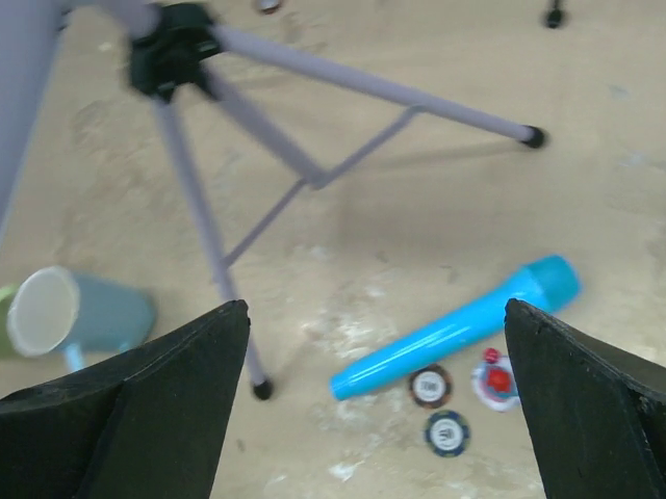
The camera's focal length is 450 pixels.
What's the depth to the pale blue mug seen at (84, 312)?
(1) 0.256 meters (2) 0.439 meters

2

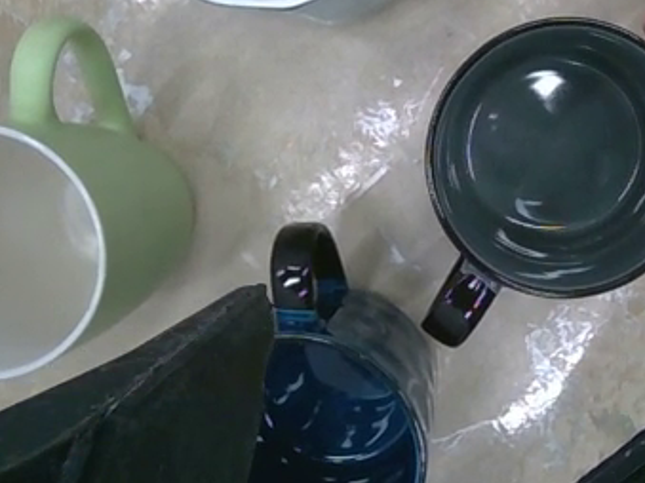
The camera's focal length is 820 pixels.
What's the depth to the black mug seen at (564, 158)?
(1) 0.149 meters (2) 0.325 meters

2

